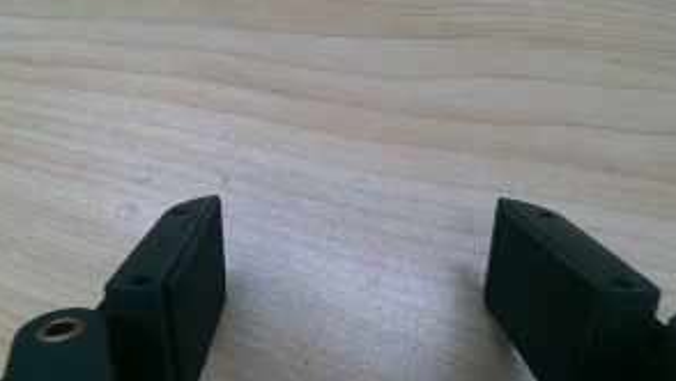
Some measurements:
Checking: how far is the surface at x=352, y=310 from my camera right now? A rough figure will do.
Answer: 0.10 metres
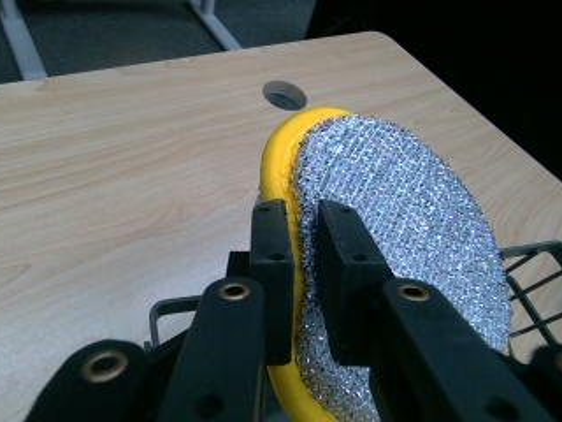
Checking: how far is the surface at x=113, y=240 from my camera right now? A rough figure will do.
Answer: 0.26 metres
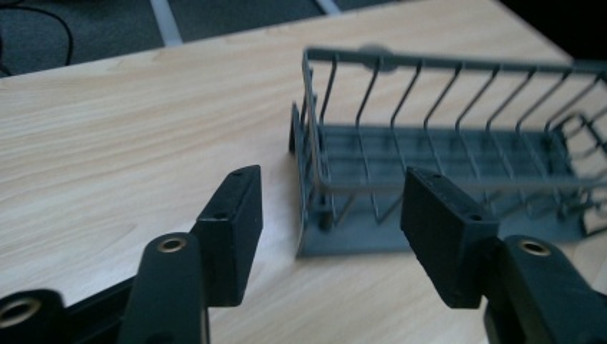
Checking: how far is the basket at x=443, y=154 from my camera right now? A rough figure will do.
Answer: 0.25 metres
